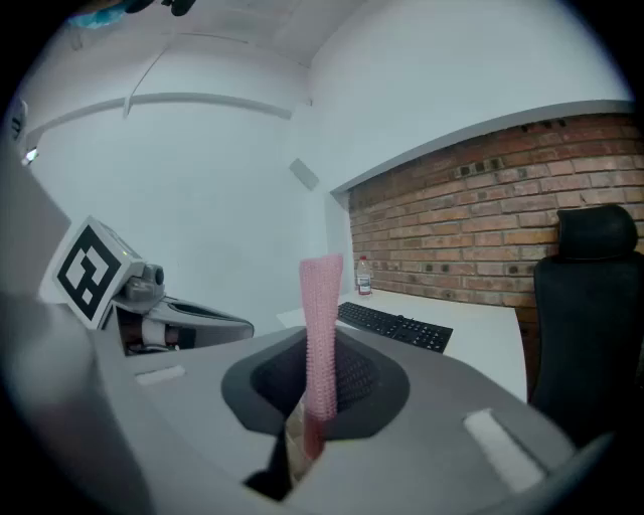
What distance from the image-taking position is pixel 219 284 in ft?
2.375

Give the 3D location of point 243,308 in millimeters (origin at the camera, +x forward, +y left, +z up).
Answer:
(780, 457, -320)

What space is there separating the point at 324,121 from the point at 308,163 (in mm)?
350

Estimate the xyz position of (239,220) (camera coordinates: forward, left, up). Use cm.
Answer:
(79.4, 47.3, 18.0)

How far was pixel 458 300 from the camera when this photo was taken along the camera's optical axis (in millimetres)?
524

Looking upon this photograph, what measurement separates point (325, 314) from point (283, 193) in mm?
990

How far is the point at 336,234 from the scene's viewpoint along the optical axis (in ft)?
3.328

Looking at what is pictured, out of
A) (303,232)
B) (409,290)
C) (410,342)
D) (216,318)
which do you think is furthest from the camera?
(303,232)

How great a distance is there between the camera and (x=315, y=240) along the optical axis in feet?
3.429

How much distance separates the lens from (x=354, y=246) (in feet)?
3.433

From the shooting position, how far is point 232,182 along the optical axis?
77.3cm

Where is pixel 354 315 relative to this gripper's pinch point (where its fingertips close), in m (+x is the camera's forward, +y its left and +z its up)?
(0.429, -0.124, -0.182)

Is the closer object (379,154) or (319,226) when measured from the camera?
(379,154)

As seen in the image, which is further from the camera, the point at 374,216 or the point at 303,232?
the point at 303,232

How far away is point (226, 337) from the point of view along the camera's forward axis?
11.9 cm

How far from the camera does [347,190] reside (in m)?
1.054

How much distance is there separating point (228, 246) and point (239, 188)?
13.77 inches

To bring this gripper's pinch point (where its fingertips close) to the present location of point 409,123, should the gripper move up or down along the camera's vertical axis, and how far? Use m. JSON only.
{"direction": "up", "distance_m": 0.610}

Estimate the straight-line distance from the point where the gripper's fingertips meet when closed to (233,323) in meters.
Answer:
0.085

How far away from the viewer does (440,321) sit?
0.417m

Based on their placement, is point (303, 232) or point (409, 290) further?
point (303, 232)

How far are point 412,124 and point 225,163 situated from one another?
1.000 m

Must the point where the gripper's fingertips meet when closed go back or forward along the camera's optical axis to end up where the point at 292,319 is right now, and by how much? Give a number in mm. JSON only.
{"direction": "forward", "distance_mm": 484}

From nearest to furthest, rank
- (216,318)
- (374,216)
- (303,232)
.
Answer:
1. (216,318)
2. (374,216)
3. (303,232)

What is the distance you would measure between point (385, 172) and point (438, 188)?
1.044ft

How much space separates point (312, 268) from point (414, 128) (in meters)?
0.757

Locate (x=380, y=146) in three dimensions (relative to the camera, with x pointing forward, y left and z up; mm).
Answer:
(619, -277, 510)
